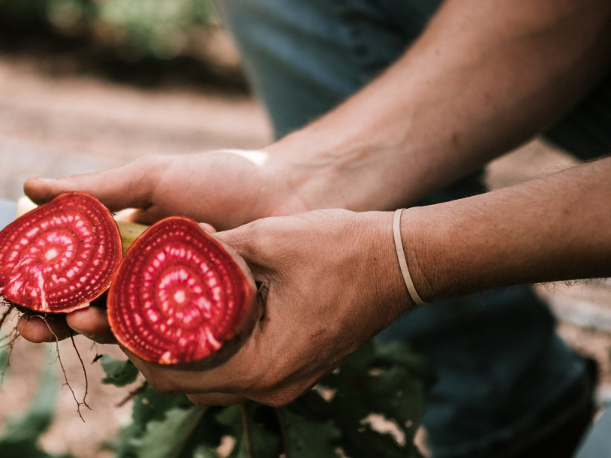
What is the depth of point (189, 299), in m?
0.67
